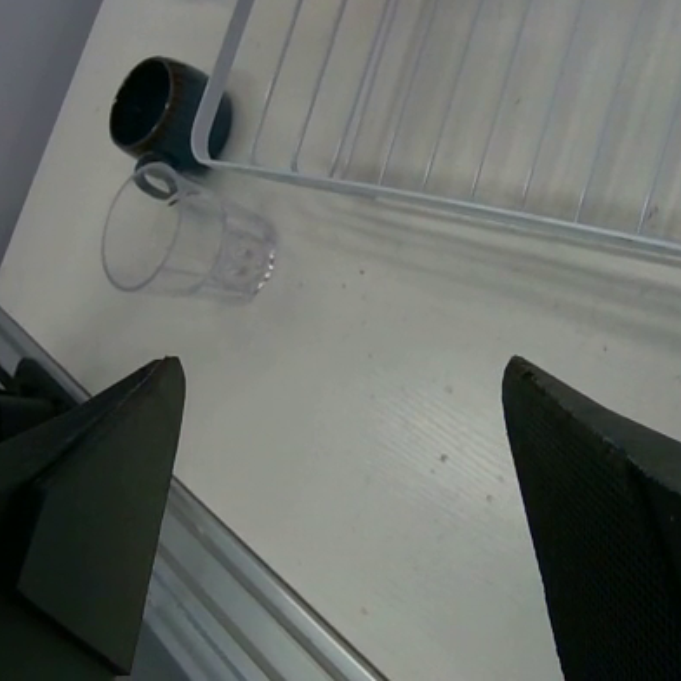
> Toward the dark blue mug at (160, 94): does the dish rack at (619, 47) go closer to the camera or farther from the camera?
farther
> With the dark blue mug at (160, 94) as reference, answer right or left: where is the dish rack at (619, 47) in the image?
right
